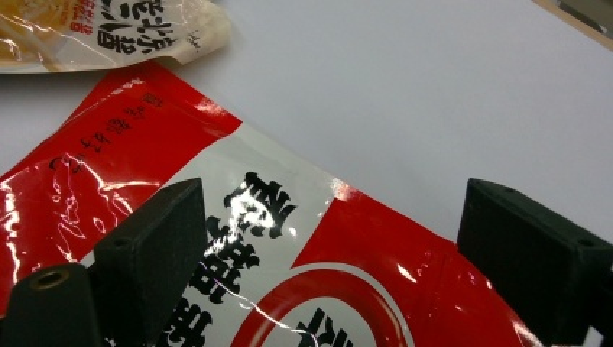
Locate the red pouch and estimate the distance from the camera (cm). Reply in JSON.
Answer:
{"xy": [302, 289], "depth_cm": 11.9}

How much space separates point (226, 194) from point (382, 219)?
7.1 centimetres

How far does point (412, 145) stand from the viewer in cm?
17.9

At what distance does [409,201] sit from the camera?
0.159m

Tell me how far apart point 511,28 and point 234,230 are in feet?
0.985

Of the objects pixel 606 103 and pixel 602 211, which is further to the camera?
pixel 606 103

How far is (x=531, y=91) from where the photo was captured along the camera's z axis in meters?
0.232

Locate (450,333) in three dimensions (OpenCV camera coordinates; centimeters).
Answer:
(5.5, 6.1, 11.9)

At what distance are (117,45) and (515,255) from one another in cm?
18.0

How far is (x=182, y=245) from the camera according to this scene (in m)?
0.079

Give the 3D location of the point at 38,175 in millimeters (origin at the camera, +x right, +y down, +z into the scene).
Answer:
(-88, 1, 103)

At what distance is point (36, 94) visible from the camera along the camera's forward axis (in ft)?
0.477

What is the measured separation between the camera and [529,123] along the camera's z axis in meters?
0.212

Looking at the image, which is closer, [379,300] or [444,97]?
[379,300]

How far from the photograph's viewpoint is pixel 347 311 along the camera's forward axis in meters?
0.118

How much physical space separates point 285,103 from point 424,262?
10.7 centimetres

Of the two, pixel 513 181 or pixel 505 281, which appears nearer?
pixel 505 281

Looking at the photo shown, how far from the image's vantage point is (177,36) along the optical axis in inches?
6.55
